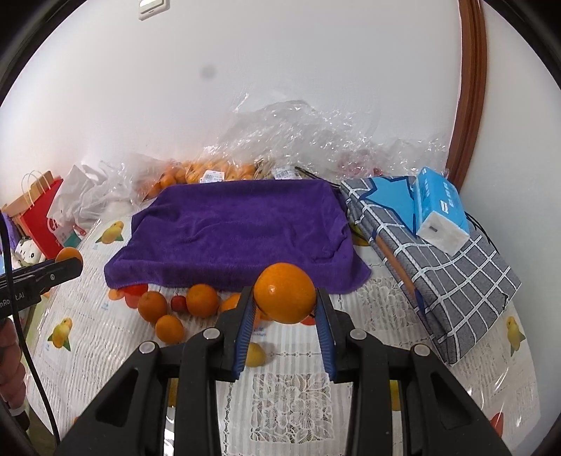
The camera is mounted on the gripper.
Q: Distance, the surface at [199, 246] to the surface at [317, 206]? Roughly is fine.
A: 21 cm or so.
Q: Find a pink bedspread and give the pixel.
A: I don't see a pink bedspread.
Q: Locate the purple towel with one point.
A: [238, 228]
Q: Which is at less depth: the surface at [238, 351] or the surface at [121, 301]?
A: Pretty sure it's the surface at [238, 351].
